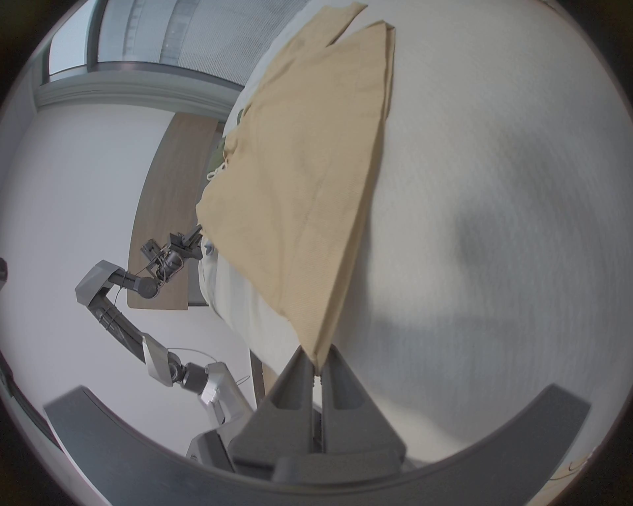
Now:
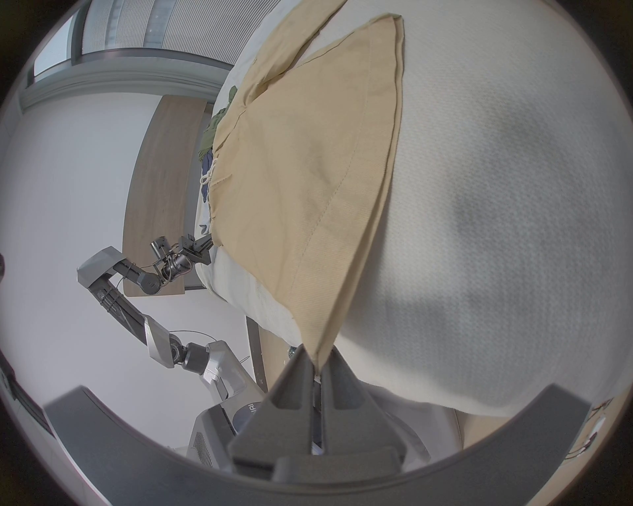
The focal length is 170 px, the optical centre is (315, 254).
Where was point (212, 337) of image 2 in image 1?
[211, 358]
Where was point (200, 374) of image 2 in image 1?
[198, 394]
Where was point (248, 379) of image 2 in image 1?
[245, 405]
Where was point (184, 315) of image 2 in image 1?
[185, 331]
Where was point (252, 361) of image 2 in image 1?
[252, 381]
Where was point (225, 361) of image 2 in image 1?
[224, 383]
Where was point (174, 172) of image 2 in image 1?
[184, 189]
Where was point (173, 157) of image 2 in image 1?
[183, 174]
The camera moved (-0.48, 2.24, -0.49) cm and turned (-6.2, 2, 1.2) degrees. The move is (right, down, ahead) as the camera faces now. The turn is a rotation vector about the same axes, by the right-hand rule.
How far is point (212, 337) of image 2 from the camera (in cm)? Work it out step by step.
Match in image 1: (211, 358)
Lens distortion: too large to triangulate
Depth by eye ≈ 95.7 cm
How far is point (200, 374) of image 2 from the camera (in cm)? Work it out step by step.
Match in image 1: (198, 394)
Lens distortion: too large to triangulate
Depth by eye ≈ 37.3 cm
